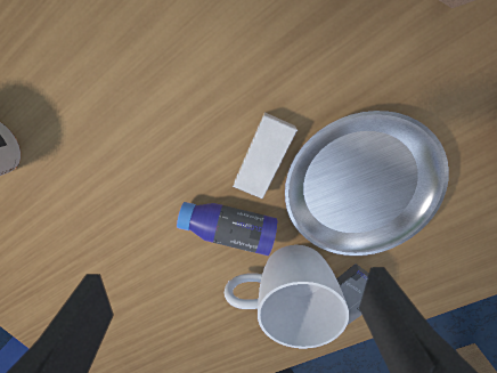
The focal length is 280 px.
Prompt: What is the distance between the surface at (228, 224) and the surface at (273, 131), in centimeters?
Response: 10 centimeters

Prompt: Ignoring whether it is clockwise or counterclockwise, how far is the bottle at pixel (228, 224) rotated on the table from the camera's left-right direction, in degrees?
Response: 13°

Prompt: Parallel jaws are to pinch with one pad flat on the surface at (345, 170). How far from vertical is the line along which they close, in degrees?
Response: 0°

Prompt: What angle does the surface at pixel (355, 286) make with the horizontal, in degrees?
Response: 0°

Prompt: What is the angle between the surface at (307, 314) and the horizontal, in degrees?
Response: 84°

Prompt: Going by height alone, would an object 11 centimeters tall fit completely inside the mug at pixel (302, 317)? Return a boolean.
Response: False

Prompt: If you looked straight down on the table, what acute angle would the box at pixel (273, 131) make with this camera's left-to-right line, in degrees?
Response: 67°

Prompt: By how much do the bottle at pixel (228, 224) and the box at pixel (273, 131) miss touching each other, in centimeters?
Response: 2 centimeters

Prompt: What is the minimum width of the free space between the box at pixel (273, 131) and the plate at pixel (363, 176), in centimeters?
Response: 1 centimeter

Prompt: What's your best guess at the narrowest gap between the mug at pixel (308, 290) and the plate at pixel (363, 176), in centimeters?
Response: 1 centimeter

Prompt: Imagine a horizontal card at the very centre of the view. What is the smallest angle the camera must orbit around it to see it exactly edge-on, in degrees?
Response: 68°

